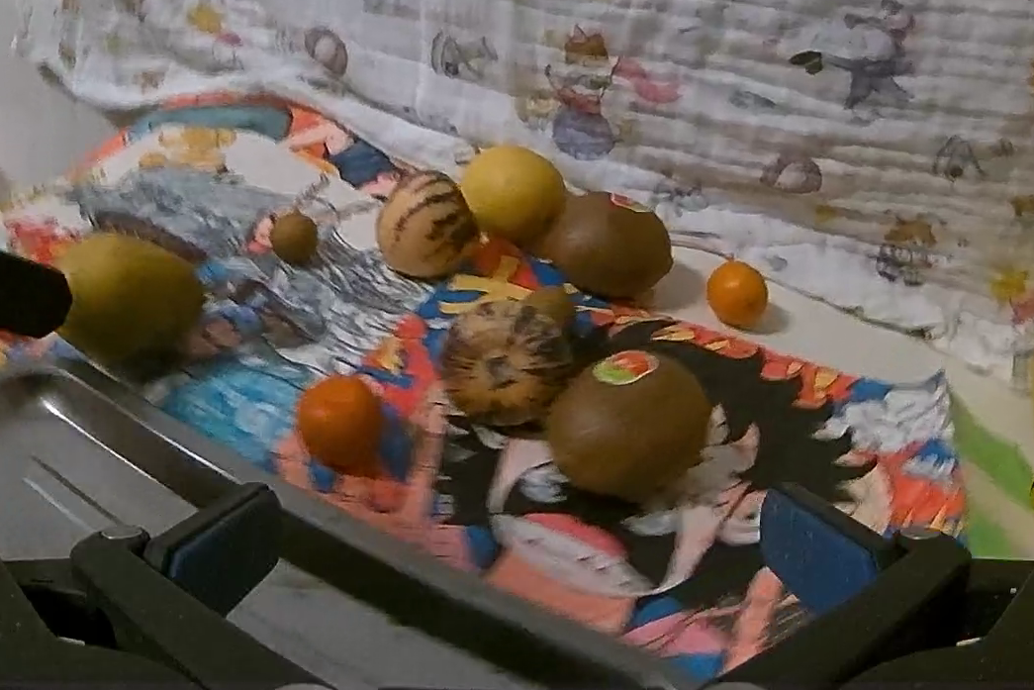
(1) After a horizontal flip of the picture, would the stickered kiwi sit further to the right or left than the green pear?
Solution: Left
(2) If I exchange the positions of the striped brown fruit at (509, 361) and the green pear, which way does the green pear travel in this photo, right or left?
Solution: Right
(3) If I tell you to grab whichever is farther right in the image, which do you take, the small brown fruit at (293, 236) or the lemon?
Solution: The lemon
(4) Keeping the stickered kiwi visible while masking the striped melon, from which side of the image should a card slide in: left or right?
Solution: Left
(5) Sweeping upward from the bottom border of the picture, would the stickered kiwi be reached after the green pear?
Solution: No
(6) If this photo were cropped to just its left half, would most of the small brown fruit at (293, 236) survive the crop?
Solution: Yes
